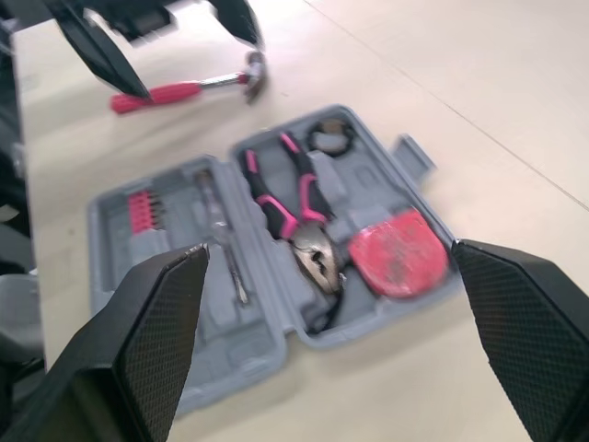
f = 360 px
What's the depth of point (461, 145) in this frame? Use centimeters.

Looks like 32.4 cm.

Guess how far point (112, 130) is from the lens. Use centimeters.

Approximately 40.0 cm.

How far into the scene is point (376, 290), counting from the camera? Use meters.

Roughly 0.238 m.

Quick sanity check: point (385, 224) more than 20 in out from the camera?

no

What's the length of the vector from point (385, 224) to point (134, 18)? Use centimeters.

Close to 21.3 cm.

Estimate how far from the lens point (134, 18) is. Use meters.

I'd say 0.227 m.

